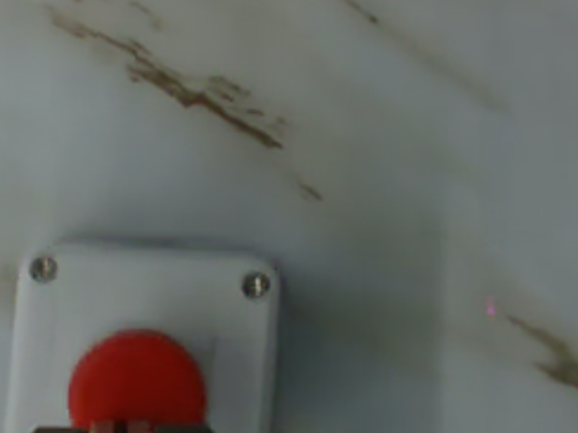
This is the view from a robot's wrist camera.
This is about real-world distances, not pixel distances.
> How far is the spot at pixel (264, 386) to the spot at pixel (65, 261)?
about 6.1 centimetres
> How far is the spot at pixel (157, 202) from me, looking through this camera?
about 34.7 centimetres
> What's the distance from my viewpoint to the spot at pixel (65, 261)?
about 27.8 centimetres
> Can you tell how far the spot at pixel (36, 346) is from the camera?
about 27.7 centimetres
> Estimate the distance from the camera to the spot at pixel (223, 346).
about 28.2 centimetres
> is the spot at pixel (264, 386) closer than 50 centimetres to the camera
Yes or no?
yes
